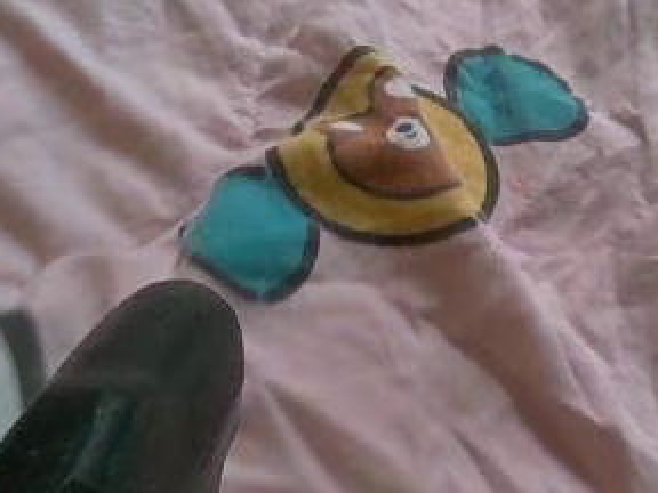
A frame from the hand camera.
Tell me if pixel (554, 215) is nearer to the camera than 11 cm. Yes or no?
no
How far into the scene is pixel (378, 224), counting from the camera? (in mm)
That's 249 mm.
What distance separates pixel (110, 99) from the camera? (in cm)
Its depth is about 27.0 cm.
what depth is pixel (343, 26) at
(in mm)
It's about 286 mm away.
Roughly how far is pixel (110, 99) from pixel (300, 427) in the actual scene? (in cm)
It comes to 11.1 cm.
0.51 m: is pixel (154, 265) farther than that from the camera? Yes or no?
no
